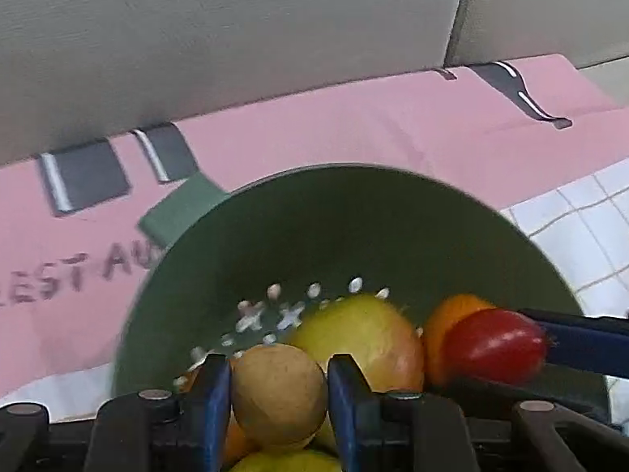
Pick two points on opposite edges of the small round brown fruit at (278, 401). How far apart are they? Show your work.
Actual size: about 2.6 cm
Endpoints: (276, 344), (281, 451)
Apparent size = sqrt((281 - 276)^2 + (451 - 344)^2) = 107 px
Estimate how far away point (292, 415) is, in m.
0.13
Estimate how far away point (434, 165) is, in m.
0.35
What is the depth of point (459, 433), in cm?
8.7
